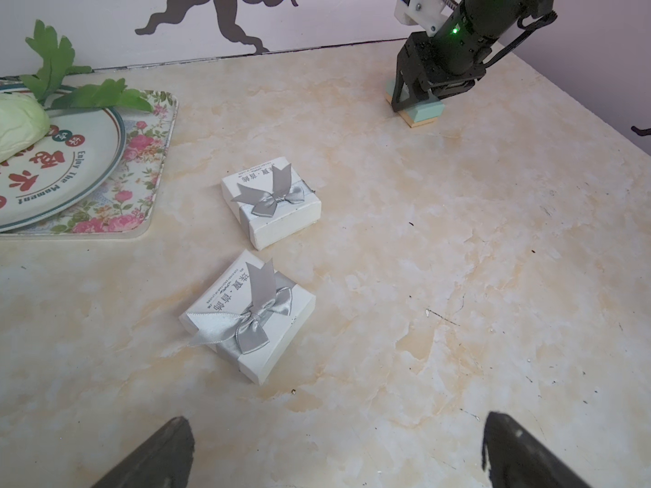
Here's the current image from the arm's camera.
the grey bow at 263,200 left/right of gripper: left
TCP lateral offset to the white box at 266,231 (meters; count right as positive): -0.06
the grey bow at 263,200 camera distance (meters): 0.29
